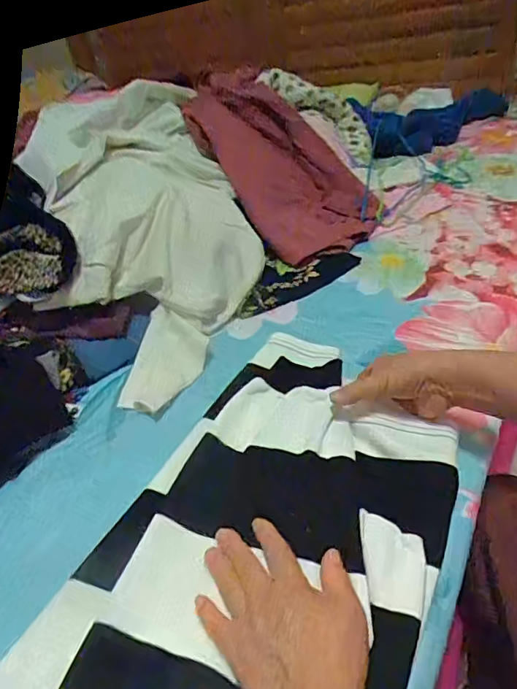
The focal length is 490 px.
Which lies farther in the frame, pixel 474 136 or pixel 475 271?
pixel 474 136

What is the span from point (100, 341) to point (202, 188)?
28.3 centimetres

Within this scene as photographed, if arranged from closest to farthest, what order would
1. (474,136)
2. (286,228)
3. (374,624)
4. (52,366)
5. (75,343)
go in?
(374,624) < (52,366) < (75,343) < (286,228) < (474,136)

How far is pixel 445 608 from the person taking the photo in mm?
387

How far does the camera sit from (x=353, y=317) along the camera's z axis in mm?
658

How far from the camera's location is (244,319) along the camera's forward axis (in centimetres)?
69.7

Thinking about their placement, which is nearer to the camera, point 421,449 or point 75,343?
point 421,449

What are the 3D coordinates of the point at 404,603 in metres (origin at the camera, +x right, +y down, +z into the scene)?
(0.112, 0.198, 0.372)

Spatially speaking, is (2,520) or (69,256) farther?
(69,256)

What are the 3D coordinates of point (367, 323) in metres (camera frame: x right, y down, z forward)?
(0.145, -0.028, 0.645)

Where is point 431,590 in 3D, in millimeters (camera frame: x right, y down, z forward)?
(135, 193, 381)

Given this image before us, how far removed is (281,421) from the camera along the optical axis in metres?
0.498

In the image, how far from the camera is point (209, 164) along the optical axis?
2.632ft

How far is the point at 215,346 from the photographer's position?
2.082ft

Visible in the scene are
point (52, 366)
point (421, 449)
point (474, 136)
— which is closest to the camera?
point (421, 449)

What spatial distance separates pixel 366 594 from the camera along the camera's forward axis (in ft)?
1.202

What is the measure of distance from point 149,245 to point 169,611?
472mm

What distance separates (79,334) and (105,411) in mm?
147

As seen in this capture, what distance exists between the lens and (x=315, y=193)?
0.856 m

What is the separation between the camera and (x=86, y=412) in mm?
582

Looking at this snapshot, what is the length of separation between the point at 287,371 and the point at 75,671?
0.341 meters

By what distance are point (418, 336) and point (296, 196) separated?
1.188 ft

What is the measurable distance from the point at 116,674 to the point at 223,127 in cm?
85.0
